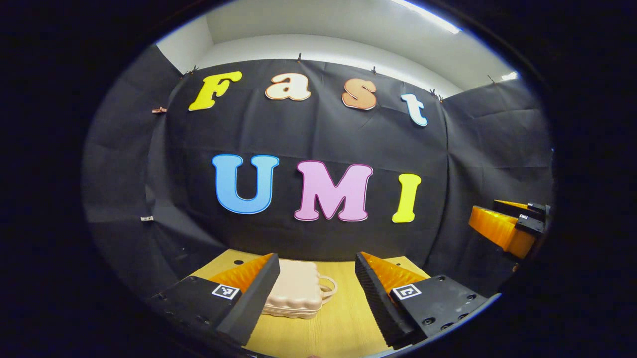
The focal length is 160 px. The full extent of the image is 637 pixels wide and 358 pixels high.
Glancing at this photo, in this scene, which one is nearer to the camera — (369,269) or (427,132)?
(369,269)

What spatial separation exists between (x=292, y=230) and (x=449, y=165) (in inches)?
44.66

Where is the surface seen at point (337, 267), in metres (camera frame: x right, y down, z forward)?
(0.092, 0.567, 0.824)

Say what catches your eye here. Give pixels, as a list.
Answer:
- small pale pink suitcase (294, 294)
- wooden table (343, 323)

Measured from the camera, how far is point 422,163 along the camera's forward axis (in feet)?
2.69

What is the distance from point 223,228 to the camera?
31.46 inches

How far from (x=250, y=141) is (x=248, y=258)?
2.470 feet

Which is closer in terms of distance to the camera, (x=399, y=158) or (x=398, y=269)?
(x=398, y=269)

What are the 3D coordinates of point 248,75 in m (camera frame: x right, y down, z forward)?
(-0.450, -0.741, 0.700)

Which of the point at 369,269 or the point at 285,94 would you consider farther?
the point at 285,94

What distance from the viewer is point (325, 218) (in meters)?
0.80

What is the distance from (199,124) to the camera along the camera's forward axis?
0.71m

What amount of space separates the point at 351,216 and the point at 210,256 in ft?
3.14

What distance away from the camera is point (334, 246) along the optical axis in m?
0.82

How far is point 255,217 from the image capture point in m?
0.80

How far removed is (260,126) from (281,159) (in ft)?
0.77

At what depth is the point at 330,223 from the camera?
80.4cm

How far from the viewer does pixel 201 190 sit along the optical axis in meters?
0.75
